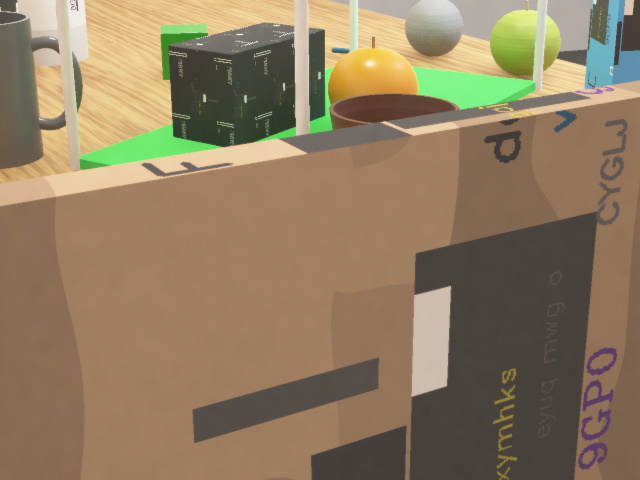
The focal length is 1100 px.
Judging by eye, the mug seen at [23, 91] is 87cm from the camera.
Between the ball seen at [433, 27] and the point at [277, 100], the nearer to the camera turns out to be the point at [277, 100].
Looking through the camera, the box seen at [242, 84] is about 88cm away.
In this photo, of the point at [201, 295] and the point at [473, 479], the one closer to the camera is the point at [201, 295].
